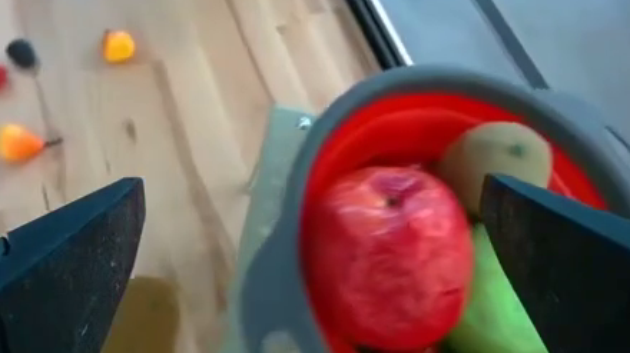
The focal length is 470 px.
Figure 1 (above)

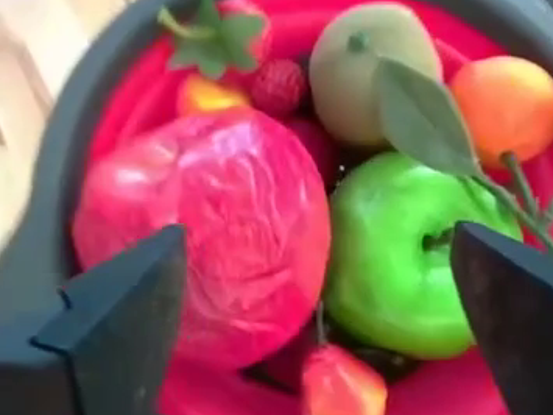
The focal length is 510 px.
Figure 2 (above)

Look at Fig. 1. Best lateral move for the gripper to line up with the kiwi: right.
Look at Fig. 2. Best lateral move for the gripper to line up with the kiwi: right.
